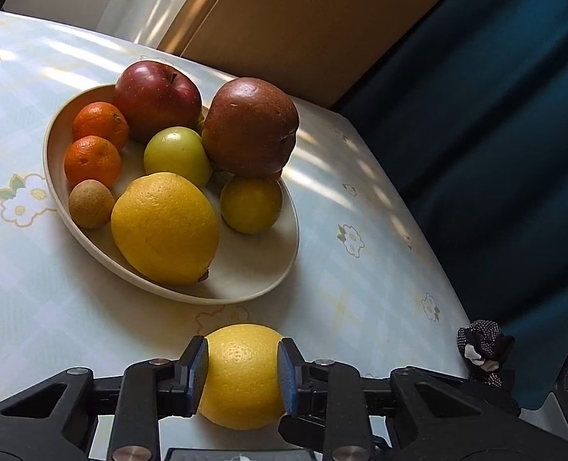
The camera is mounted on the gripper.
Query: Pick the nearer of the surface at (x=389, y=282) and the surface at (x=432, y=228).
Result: surface at (x=389, y=282)
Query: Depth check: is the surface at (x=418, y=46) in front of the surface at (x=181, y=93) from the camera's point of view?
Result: no
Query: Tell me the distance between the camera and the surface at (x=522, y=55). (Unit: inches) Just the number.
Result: 19.3
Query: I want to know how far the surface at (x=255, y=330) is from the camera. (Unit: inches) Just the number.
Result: 6.5
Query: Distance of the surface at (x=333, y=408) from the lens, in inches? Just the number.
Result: 3.0
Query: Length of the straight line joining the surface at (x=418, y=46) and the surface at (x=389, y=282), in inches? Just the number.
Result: 17.2
